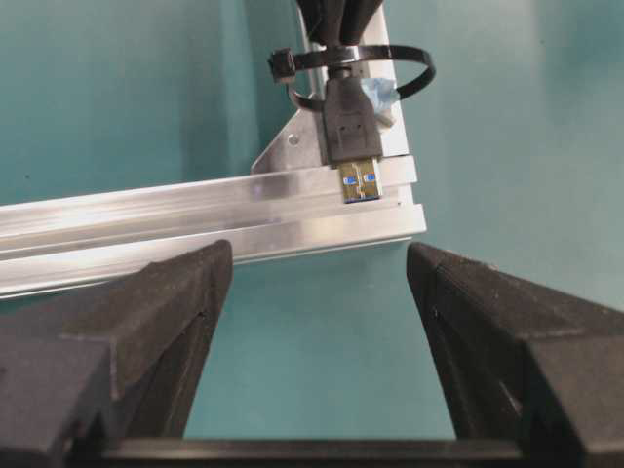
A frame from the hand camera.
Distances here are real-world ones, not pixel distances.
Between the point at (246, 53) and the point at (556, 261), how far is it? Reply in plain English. 158 millimetres or so.
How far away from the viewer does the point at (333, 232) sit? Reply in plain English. It's roughly 225 millimetres from the lens.
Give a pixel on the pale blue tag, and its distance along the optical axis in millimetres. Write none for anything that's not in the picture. (380, 97), 224 millimetres
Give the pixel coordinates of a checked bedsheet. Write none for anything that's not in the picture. none
